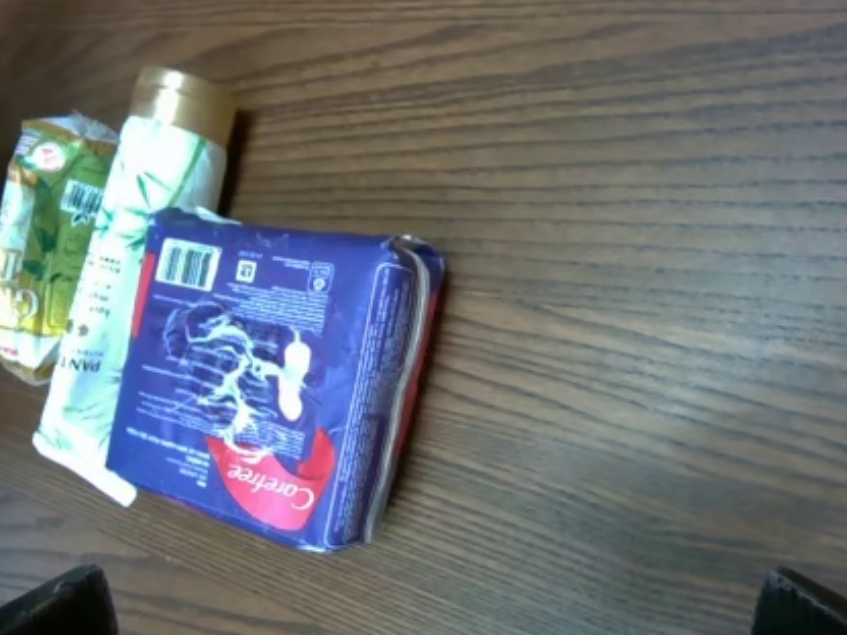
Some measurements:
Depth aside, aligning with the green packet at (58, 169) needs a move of 18.8 cm left and 2.2 cm up.
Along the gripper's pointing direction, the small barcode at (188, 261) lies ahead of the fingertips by 19.3 cm.
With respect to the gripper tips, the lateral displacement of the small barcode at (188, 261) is 10.1 cm left.
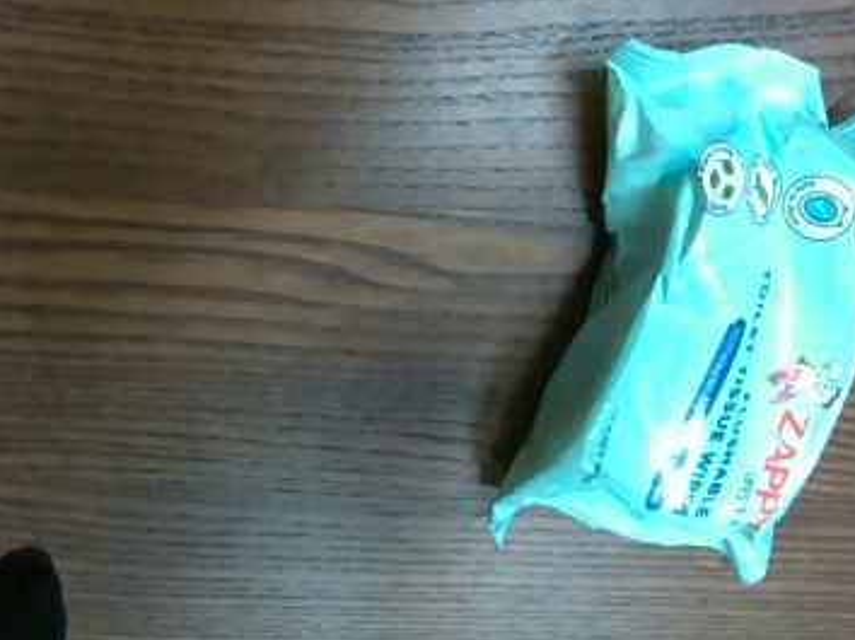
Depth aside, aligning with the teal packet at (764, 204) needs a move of 6.2 cm right and 2.3 cm up.
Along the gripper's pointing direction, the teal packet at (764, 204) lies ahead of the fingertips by 8.1 cm.
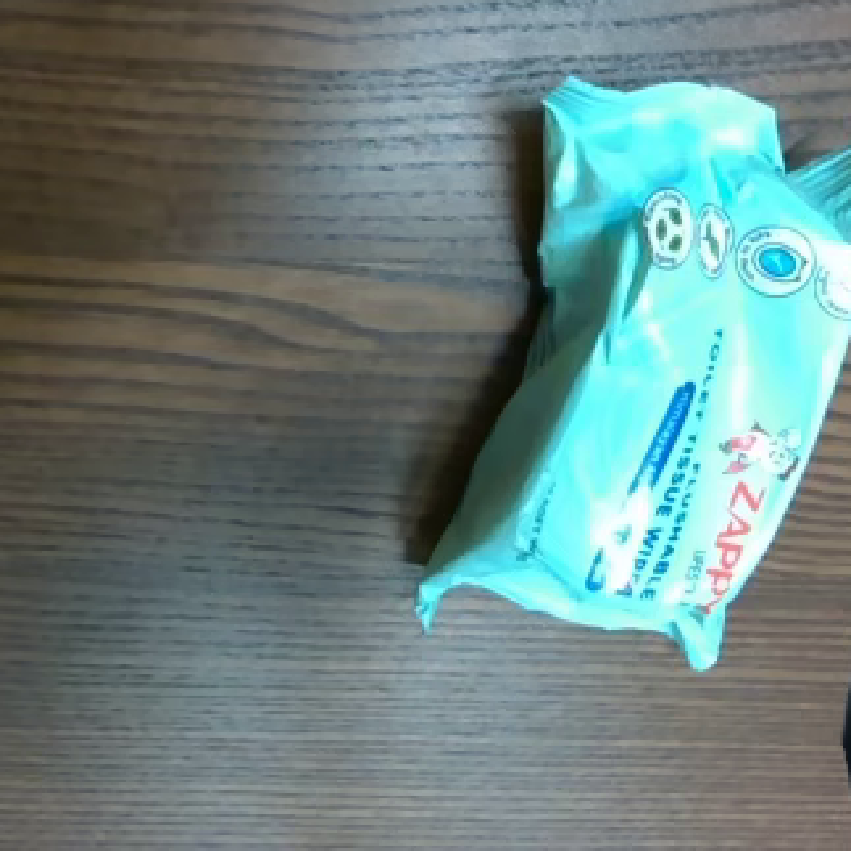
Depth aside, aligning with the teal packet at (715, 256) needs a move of 6.2 cm right and 2.3 cm up.
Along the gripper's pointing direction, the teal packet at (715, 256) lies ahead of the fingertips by 8.1 cm.
